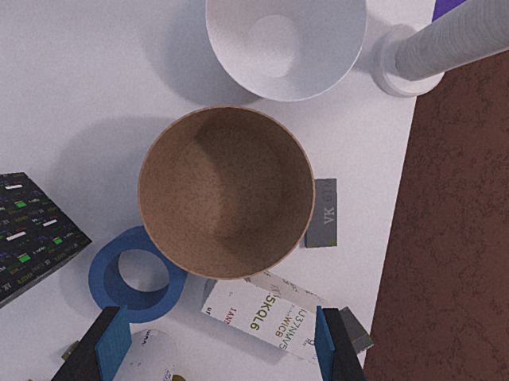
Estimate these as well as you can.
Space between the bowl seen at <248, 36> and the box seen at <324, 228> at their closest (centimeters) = 11.2
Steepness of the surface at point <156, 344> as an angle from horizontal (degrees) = 90
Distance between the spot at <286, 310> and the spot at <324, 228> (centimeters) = 11.9
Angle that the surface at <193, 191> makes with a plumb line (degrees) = 90
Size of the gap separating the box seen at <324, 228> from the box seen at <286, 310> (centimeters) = 5.5
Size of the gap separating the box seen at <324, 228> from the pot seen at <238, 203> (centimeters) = 2.6
